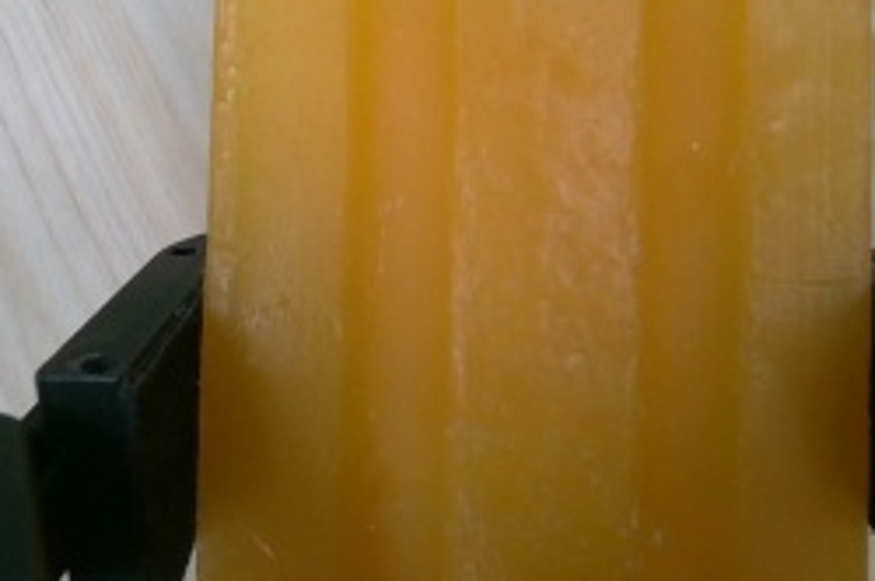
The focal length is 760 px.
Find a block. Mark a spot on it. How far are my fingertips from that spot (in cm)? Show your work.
Where the fingertips would meet: at (503, 260), depth ≈ 11.2 cm
Block: at (544, 257), depth ≈ 7.4 cm
Forward = object depth - fingertip depth = 7.4 - 11.2 = -3.8 cm
Right of the fingertips ≈ 0.1 cm
Down from the fingertips ≈ -0.3 cm
Total distance = sqrt(forward^2 + right^2 + down^2) = sqrt((-3.8)^2 + 0.1^2 + (-0.3)^2) = 3.8 cm
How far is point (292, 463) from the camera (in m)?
0.073
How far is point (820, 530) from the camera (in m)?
0.073
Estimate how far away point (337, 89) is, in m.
0.076
